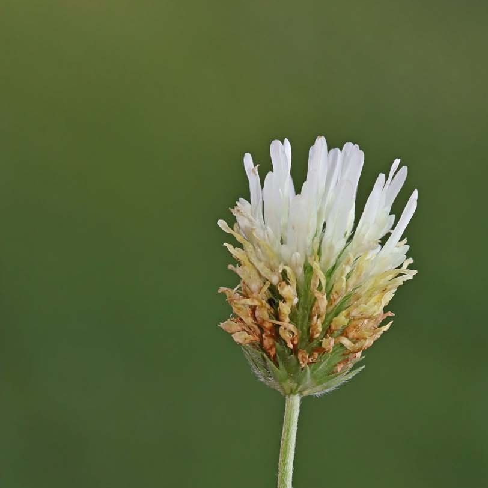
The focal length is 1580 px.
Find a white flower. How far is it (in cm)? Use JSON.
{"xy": [315, 261], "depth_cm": 14.5}
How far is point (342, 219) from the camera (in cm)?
14.7
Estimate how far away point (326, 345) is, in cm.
14.7
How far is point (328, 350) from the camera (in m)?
0.15
